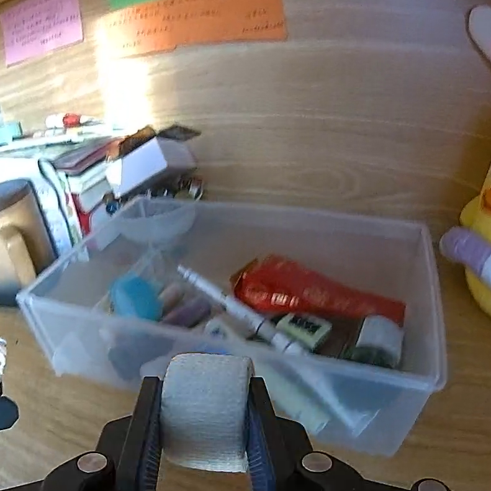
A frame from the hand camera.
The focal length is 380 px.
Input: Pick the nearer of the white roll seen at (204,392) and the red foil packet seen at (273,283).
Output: the white roll
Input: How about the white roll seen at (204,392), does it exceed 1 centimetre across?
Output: yes
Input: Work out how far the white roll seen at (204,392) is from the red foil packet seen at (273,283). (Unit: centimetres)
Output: 18.5 centimetres
